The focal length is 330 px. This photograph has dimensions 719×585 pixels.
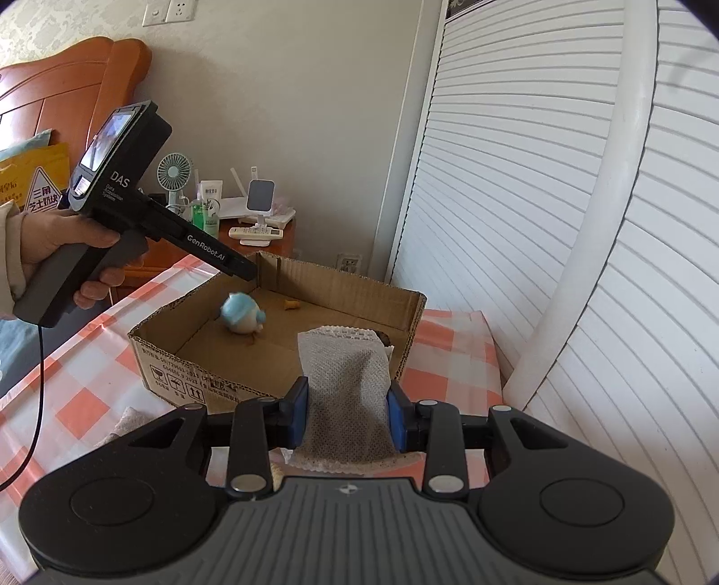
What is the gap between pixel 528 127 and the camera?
0.41 meters

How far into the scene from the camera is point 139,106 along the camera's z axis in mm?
154

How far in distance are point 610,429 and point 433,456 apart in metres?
0.29

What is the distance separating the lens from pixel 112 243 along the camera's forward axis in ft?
0.61

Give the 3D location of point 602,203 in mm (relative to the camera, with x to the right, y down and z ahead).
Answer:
(255, -106, 254)

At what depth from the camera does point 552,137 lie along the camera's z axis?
14.37 inches

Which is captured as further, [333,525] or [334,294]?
[334,294]

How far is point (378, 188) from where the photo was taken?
40.42 inches

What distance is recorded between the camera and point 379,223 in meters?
1.08

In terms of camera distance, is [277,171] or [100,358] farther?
[277,171]

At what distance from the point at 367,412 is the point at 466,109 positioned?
2.386 feet

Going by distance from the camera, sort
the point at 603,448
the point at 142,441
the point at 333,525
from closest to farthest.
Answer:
the point at 333,525 < the point at 142,441 < the point at 603,448

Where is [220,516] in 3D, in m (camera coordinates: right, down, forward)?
(-0.022, 0.035, 0.046)

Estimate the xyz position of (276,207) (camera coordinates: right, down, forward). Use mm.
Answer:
(-201, -280, 887)

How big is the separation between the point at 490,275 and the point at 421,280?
325 mm

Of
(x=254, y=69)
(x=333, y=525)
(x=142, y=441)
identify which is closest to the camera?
(x=333, y=525)

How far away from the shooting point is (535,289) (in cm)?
42.1

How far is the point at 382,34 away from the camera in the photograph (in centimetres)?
74.8

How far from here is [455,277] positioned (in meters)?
0.67

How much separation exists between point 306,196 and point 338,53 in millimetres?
474

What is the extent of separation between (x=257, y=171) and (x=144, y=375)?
32.39 inches

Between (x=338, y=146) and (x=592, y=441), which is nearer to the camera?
(x=592, y=441)

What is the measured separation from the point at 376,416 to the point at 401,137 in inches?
38.85
